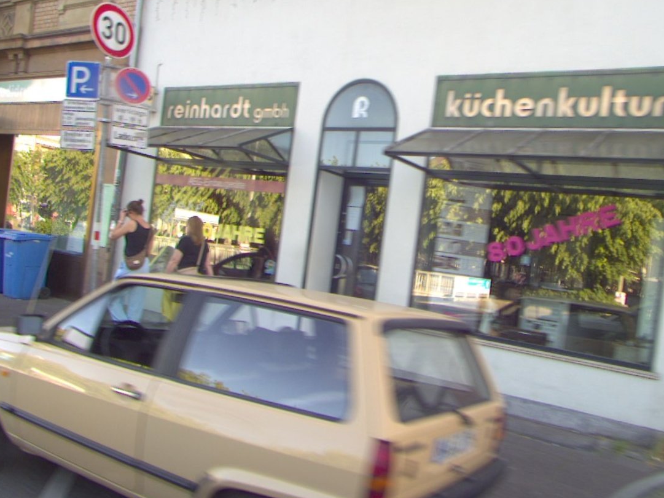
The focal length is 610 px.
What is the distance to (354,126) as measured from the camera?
8365 millimetres

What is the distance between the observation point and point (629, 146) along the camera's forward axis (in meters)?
5.22

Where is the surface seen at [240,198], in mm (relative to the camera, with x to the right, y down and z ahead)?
(-1600, -853, 10961)

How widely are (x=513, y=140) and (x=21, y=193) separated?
11242 millimetres

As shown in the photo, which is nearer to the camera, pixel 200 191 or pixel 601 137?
pixel 601 137

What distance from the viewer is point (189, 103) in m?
9.48

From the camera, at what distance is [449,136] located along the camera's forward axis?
6.58m

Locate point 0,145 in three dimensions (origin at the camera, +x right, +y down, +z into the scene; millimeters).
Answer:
(-6708, -2018, 13020)

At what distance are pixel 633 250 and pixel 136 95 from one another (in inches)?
343

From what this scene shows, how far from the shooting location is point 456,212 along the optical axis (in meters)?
7.10

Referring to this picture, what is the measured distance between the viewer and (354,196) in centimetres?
846

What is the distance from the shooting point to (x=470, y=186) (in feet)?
23.4

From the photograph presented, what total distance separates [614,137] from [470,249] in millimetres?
2124

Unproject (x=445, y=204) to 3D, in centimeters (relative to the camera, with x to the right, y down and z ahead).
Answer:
(135, -50, 710)

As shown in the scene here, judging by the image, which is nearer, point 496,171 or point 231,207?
point 496,171

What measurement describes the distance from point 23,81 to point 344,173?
7268 millimetres

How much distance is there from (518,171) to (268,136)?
10.4 feet

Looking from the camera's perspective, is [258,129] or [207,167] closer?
[258,129]

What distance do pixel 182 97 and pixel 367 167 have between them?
11.9 ft

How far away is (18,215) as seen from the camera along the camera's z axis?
13.6m

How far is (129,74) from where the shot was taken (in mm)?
7406

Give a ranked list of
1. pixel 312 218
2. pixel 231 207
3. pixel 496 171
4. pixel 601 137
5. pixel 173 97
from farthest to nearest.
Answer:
pixel 231 207, pixel 173 97, pixel 312 218, pixel 496 171, pixel 601 137

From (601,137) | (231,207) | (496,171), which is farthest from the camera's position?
(231,207)
